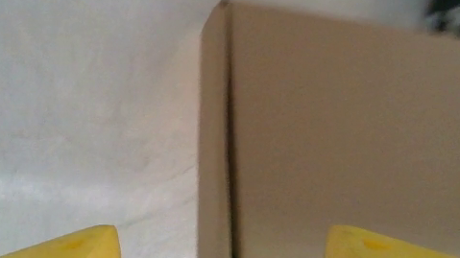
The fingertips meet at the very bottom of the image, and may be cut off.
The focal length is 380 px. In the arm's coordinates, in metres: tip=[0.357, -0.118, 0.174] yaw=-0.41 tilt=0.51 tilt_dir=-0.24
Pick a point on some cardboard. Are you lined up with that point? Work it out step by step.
Cardboard: at (337, 121)
Where the gripper would land: (90, 77)
Gap right in the picture ≈ 0.111 m
Gap up in the picture ≈ -0.018 m
Picture right, in the arm's axes = (cos(yaw), sin(yaw)) = (cos(-0.41), sin(-0.41)) = (0.917, -0.399)
Picture up, in the arm's axes = (-sin(yaw), cos(yaw)) = (0.399, 0.917)
Move = gap right × picture right + gap up × picture up = 0.111 × (0.917, -0.399) + (-0.018) × (0.399, 0.917) = (0.095, -0.061) m
New position = tip + move = (0.357, -0.118) + (0.095, -0.061) = (0.452, -0.179) m
Length of the move = √(0.095² + (-0.061)²) = 0.113 m
Lined up (within 0.02 m)? 0.113 ≥ 0.02, so no
